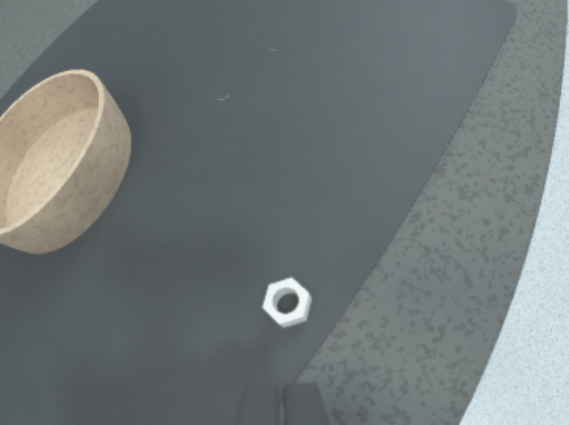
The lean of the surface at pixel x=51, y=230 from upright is 5 deg.
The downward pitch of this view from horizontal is 61 deg.
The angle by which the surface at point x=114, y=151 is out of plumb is 6 deg.
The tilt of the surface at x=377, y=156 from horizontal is 0 deg.
